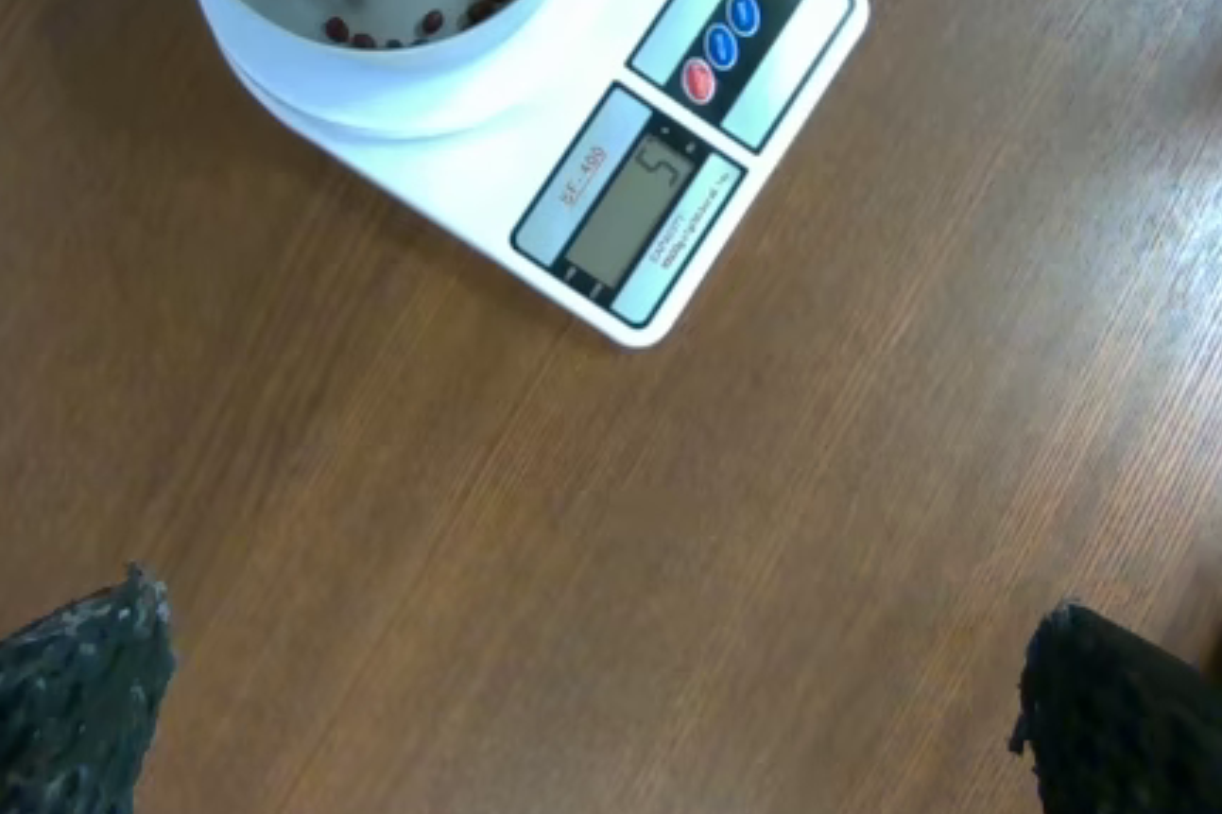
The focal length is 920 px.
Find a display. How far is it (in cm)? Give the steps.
Pixel: (656, 174)
Edge pixels: (588, 274), (671, 149)
Span in the image = √((671 − 588)² + (274 − 149)²) = 150 px
Actual span ≈ 5.2 cm
Distance = focal length × actual span / span in the image = 920 × 5.2 / 150 = 31.9 cm
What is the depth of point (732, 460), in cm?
32.3
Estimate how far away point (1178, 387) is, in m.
0.323
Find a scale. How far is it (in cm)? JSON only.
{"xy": [681, 46], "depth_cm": 31.9}
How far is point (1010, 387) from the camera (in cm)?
32.4
